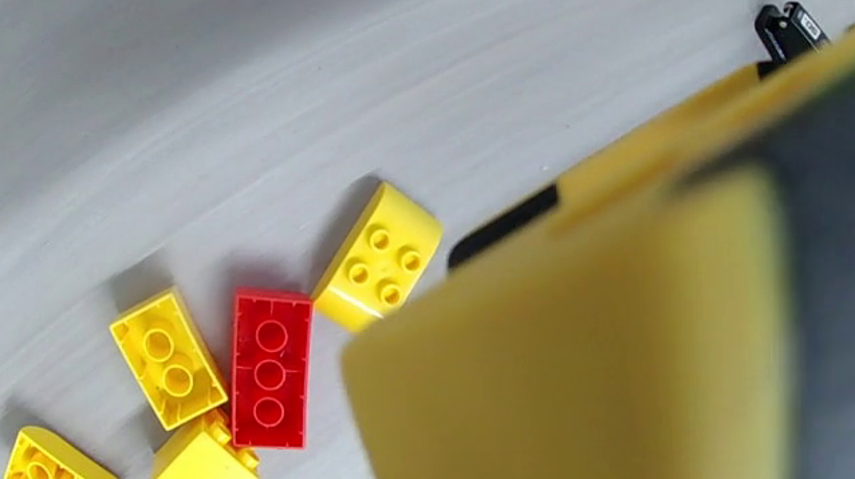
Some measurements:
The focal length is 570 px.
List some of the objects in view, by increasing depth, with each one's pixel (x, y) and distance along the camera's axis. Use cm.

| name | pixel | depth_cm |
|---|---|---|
| yellow toy brick | [158, 340] | 18.4 |
| yellow toy brick | [377, 266] | 22.6 |

